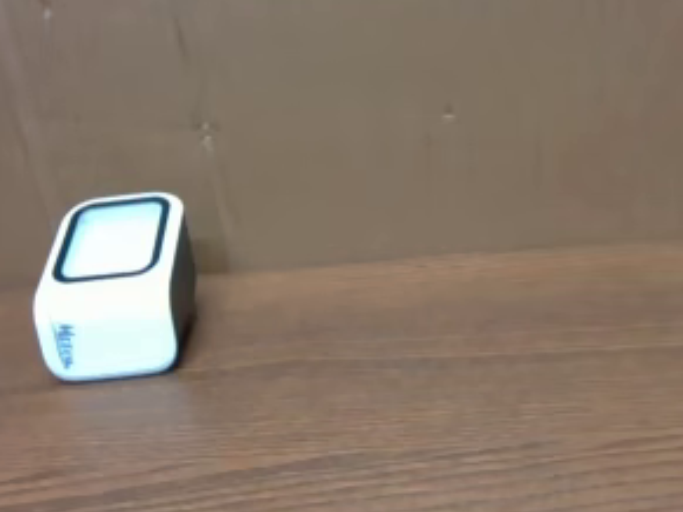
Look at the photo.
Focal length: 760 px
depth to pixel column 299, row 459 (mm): 407
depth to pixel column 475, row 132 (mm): 590
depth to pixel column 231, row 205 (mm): 636
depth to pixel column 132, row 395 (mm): 492
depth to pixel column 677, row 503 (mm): 334
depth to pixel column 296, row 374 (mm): 488
